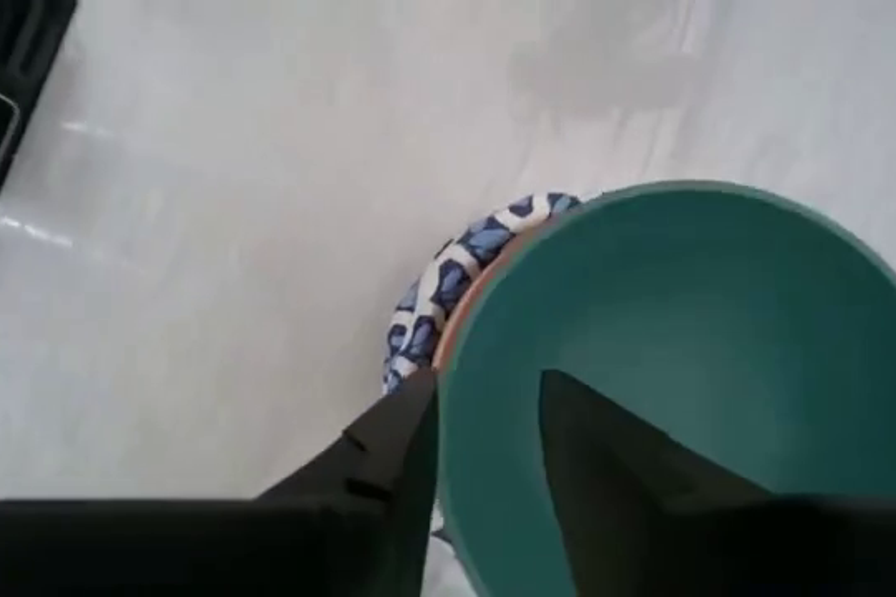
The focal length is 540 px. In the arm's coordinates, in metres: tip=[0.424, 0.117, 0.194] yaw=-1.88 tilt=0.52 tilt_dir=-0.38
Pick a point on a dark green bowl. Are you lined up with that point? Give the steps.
Dark green bowl: pixel (692, 292)
Going straight down, the gripper lands at: (458, 389)
Gap right in the picture ≈ 0.097 m
Gap up in the picture ≈ 0.039 m
Picture right, in the arm's axes = (cos(yaw), sin(yaw)) = (cos(-1.88), sin(-1.88)) = (-0.304, -0.953)
Picture up, in the arm's axes = (-sin(yaw), cos(yaw)) = (0.953, -0.304)
Move = gap right * picture right + gap up * picture up = 0.097 * (-0.304, -0.953) + 0.039 * (0.953, -0.304) = (0.008, -0.104) m
Goal = tip + move = (0.424, 0.117) + (0.008, -0.104) = (0.432, 0.013) m
Distance to move = sqrt(0.008^2 + (-0.104)^2) = 0.104 m
Lined up (within 0.02 m)? 0.104 >= 0.02, so no
